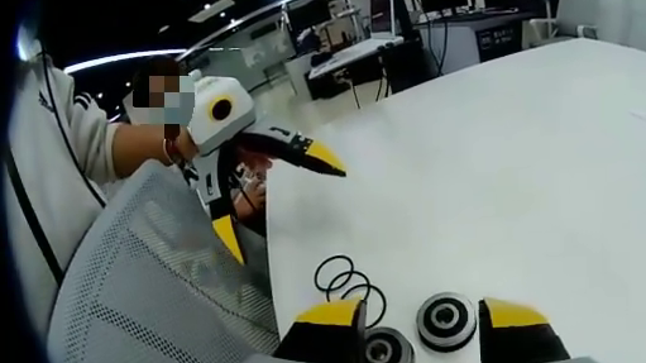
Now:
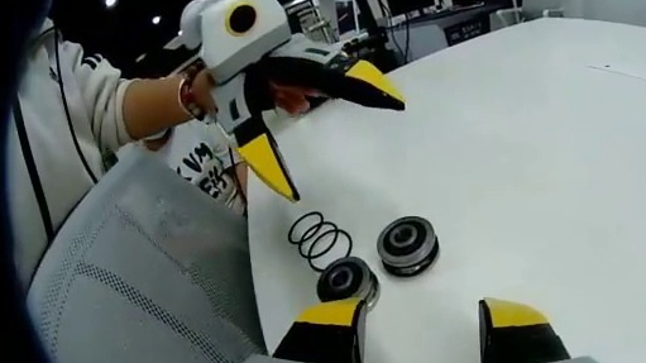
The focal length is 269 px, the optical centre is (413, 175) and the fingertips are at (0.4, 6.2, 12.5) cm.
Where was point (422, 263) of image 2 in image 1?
[461, 343]
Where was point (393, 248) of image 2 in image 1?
[434, 328]
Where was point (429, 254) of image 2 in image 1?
[468, 335]
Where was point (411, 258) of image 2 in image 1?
[451, 339]
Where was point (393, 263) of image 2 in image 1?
[432, 339]
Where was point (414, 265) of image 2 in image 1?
[452, 342]
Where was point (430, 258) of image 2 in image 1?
[468, 337]
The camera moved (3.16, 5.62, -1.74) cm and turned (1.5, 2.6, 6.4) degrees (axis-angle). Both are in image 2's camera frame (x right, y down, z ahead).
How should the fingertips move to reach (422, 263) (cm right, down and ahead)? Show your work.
Same point in image 1: (461, 343)
Lens distortion: too large to triangulate
Estimated depth ≈ 16.9 cm
Right of the camera ≈ 0.6 cm
Down from the camera ≈ 5.8 cm
From the fingertips = (right, down, depth) − fingertips = (0.6, 5.8, 16.9) − (0.4, 6.2, 12.5) = (0.2, -0.4, 4.4) cm
Between the fingers? no
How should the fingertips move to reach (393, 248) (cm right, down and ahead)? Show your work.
Same point in image 1: (434, 328)
Lens distortion: too large to triangulate
Estimated depth ≈ 17.5 cm
Right of the camera ≈ -1.3 cm
Down from the camera ≈ 4.9 cm
From the fingertips = (right, down, depth) − fingertips = (-1.3, 4.9, 17.5) − (0.4, 6.2, 12.5) = (-1.7, -1.3, 5.0) cm
Between the fingers? no
